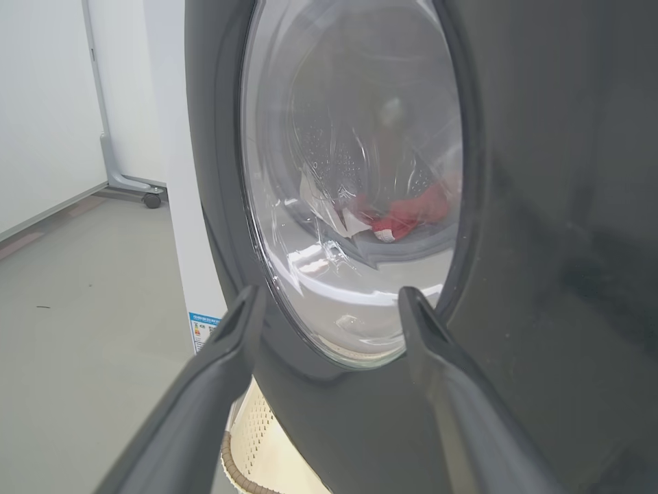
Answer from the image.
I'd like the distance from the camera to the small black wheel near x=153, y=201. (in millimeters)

1028

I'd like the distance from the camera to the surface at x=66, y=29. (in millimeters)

827

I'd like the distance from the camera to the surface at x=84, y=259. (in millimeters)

722

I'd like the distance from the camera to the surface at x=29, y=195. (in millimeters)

856

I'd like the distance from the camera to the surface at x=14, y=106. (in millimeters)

764

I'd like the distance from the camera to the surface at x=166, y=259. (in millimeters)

791

